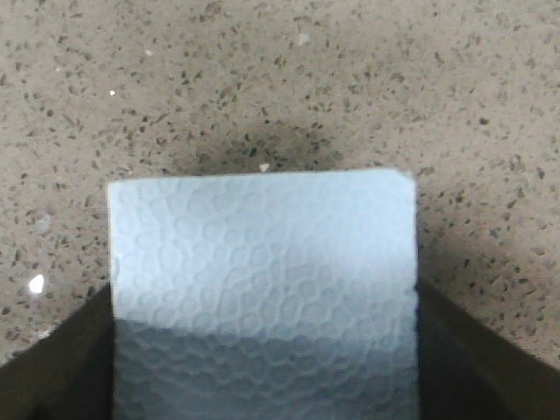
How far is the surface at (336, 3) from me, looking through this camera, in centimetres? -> 16.6
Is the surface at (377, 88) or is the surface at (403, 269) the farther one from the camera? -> surface at (377, 88)
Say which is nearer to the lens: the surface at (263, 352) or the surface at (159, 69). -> surface at (263, 352)
